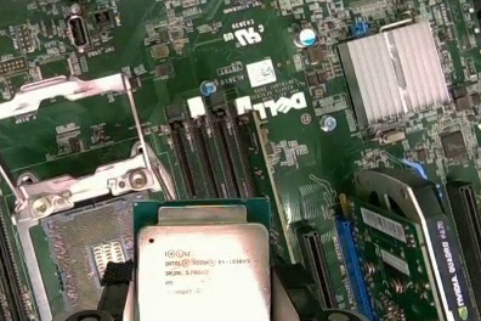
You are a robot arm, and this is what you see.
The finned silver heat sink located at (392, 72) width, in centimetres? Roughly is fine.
Close to 4 centimetres.
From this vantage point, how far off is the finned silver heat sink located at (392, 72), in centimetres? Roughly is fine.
About 23 centimetres from the camera.
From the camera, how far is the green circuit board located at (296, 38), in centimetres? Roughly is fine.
Roughly 24 centimetres from the viewpoint.
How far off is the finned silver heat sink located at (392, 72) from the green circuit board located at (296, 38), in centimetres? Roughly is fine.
~5 centimetres
